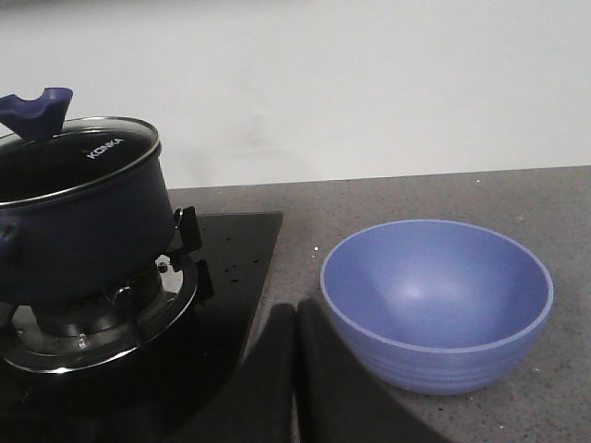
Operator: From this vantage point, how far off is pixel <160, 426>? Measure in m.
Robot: approximately 0.31 meters
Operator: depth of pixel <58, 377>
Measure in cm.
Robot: approximately 35 centimeters
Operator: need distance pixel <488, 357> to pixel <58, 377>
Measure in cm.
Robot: approximately 31 centimeters
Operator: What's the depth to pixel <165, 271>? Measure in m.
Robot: approximately 0.46 meters
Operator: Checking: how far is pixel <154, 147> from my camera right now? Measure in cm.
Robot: approximately 37 centimeters
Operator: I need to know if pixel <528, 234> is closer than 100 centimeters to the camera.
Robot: yes
